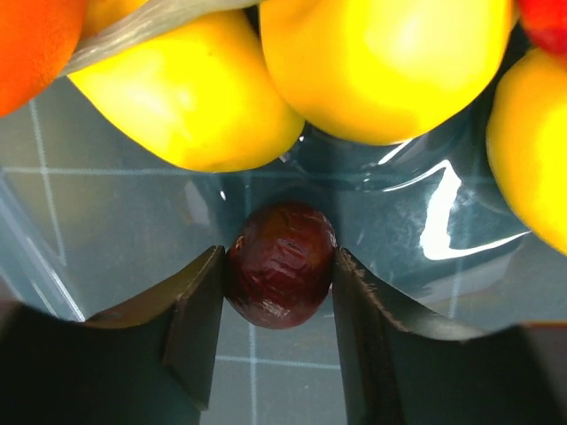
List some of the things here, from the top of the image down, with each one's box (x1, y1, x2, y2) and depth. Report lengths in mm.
- orange fruit: [0, 0, 87, 117], 70 mm
- yellow bell pepper: [260, 0, 515, 145], 84 mm
- yellow bell pepper: [69, 11, 305, 172], 109 mm
- orange fruit: [487, 49, 567, 254], 106 mm
- clear plastic container: [0, 78, 567, 424], 184 mm

